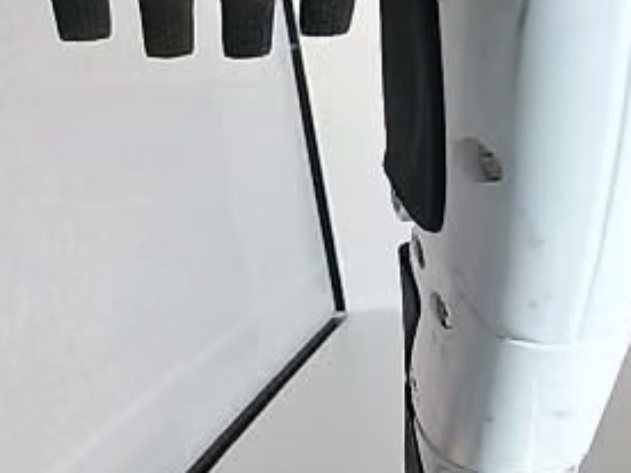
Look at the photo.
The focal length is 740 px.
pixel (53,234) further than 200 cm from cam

No

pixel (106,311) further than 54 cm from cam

Yes

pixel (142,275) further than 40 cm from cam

Yes

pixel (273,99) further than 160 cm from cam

No

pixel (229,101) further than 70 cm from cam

Yes

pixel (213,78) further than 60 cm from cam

Yes

